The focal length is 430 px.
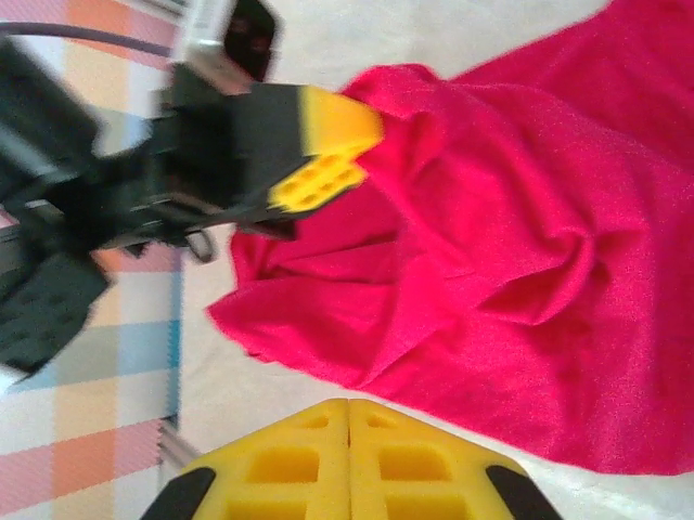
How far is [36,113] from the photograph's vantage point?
0.206 meters

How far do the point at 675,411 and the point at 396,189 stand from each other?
0.601ft

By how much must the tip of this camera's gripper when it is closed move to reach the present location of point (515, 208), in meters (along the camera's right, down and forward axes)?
(0.078, -0.059, 0.101)

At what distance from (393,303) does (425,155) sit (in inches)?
6.32

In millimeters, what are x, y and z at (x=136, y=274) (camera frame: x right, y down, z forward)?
(-347, 22, 714)

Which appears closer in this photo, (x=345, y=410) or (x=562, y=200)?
(x=345, y=410)

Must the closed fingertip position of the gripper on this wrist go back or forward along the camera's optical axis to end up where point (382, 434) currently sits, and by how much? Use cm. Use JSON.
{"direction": "back", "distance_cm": 2.0}

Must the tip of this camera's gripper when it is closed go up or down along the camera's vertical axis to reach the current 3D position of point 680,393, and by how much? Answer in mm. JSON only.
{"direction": "down", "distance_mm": 32}

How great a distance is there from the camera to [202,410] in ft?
2.073

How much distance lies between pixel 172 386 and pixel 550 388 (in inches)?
27.10

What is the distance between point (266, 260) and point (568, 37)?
13.16 inches

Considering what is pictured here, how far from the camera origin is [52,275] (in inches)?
8.95

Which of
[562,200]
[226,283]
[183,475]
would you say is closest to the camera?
[183,475]

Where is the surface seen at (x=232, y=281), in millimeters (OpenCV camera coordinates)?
(-147, 26, 573)

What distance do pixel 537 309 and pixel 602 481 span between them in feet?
0.409

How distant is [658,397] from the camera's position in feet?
0.724

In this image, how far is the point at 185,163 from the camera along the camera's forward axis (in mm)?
199

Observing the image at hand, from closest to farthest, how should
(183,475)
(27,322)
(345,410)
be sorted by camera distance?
(183,475)
(345,410)
(27,322)

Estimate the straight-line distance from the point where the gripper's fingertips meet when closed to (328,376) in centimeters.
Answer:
29.7

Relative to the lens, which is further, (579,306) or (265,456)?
(579,306)

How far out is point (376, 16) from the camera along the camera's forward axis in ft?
1.288

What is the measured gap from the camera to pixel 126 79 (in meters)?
0.693

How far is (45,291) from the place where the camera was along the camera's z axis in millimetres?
228

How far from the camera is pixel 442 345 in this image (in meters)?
0.312

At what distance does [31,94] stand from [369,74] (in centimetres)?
16.3

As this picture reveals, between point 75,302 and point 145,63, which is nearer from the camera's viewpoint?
point 75,302

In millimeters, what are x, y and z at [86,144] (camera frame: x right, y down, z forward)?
(-137, -63, 226)
